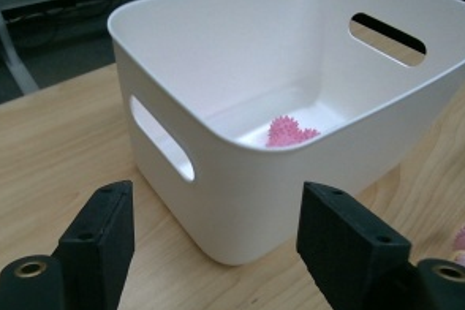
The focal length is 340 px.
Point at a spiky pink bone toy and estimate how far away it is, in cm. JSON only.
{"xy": [287, 135], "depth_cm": 33.8}
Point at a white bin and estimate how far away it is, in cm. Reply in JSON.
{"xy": [231, 62], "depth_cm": 35.7}
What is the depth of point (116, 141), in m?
0.375
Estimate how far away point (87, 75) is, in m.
0.448
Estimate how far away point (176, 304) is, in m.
0.268
